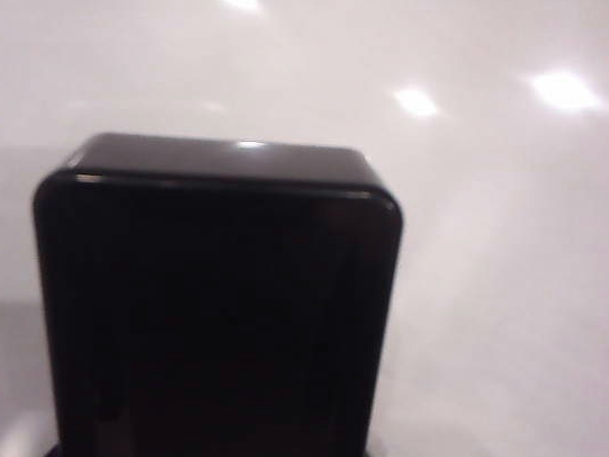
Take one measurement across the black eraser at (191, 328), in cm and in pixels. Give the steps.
Real size ≈ 4.8 cm
Endpoints: (46, 328), (385, 328)
Size in pixels = 385 − 46 = 339 px
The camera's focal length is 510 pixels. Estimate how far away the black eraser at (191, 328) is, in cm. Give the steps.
Depth = focal length × real size ÷ size in pixels = 510 × 4.8 ÷ 339 = 7.2 cm
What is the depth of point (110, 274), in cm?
7.0
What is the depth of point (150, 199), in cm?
6.7
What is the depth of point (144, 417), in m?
0.078
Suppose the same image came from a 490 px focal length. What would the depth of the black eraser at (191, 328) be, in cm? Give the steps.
Depth = focal length × real size ÷ size in pixels = 490 × 4.8 ÷ 339 = 6.9 cm
